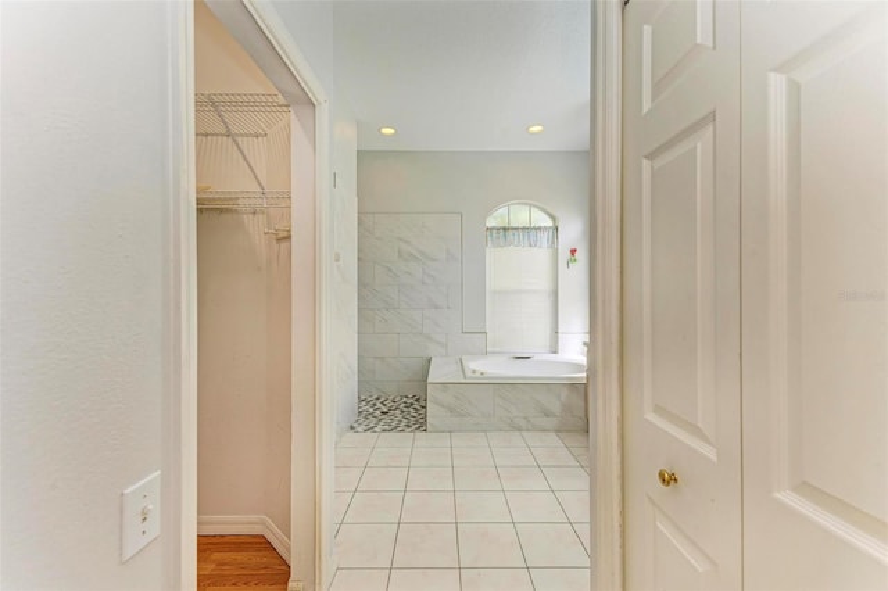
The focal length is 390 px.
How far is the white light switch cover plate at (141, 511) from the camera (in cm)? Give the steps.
Edges: (159, 471), (122, 562)
Actual span ≈ 16.5 cm
Span in pixels = √((159 - 122)² + (562 - 471)²) = 98 px
Depth = focal length × actual span / span in pixels = 390 × 16.5 / 98 = 65.7 cm
